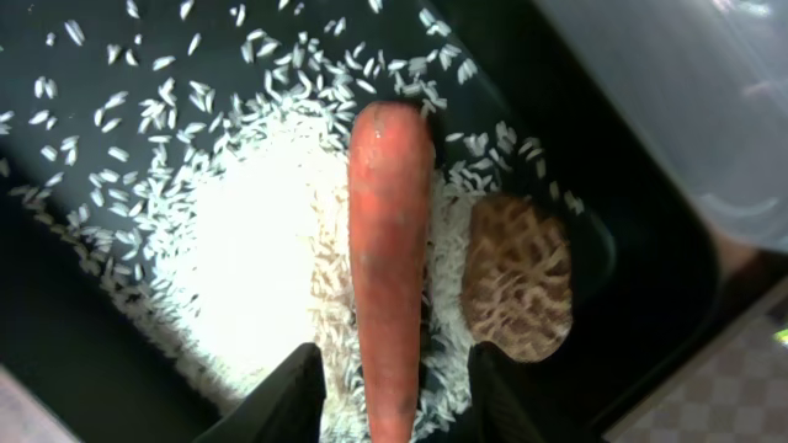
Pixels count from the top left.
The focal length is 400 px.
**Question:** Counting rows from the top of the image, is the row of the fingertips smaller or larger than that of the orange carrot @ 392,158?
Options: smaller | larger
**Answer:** larger

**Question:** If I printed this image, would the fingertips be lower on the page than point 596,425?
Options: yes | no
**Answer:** no

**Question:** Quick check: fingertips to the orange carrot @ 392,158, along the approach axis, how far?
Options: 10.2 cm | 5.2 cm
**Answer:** 5.2 cm

